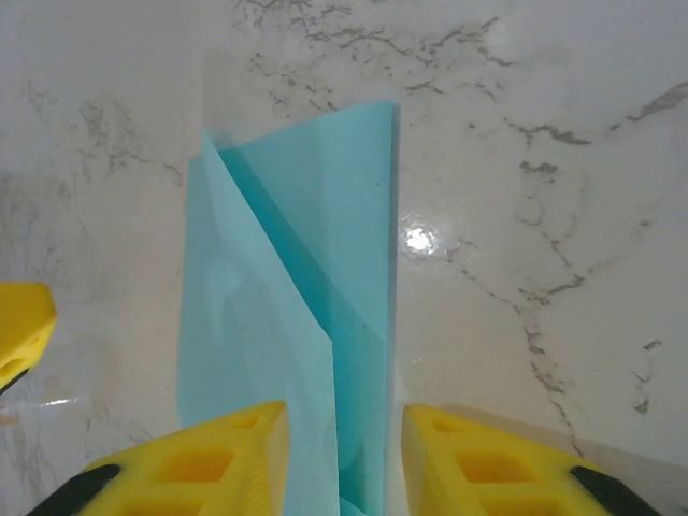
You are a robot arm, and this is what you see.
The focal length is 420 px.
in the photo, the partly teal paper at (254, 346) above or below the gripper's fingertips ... Above.
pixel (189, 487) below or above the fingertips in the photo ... Below.
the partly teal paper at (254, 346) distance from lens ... 135 mm.
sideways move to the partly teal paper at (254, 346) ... Left: 30 mm.
